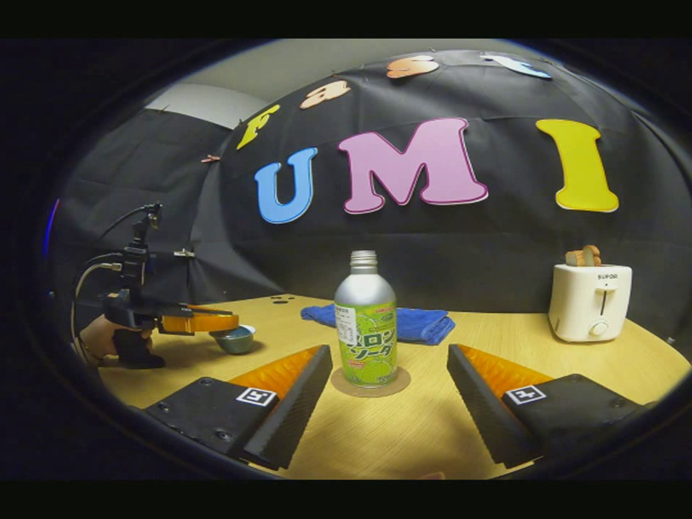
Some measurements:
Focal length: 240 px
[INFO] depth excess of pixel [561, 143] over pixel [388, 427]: 12cm
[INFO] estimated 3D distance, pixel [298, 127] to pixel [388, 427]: 86cm
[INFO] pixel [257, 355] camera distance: 34cm
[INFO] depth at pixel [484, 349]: 31cm
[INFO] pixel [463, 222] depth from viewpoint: 47cm
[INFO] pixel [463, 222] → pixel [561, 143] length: 35cm
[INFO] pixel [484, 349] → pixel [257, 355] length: 39cm
